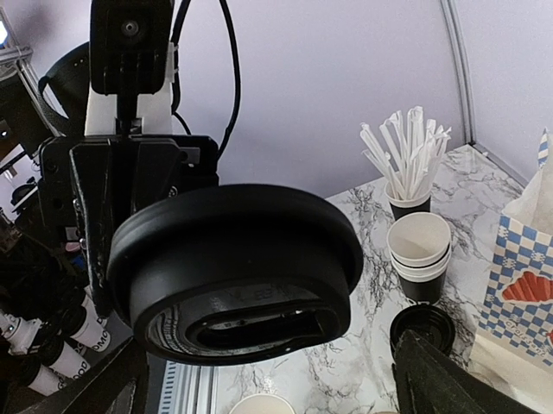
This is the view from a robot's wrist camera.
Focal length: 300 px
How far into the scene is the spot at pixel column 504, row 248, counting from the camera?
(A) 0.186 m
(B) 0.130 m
A
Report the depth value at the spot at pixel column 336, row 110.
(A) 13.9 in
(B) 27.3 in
B
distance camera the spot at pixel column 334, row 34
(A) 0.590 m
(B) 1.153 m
A
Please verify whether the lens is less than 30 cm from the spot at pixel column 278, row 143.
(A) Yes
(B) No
B
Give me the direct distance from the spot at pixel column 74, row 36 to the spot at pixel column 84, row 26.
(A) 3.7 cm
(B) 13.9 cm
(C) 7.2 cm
A
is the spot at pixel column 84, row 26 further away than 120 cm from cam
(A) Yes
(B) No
B
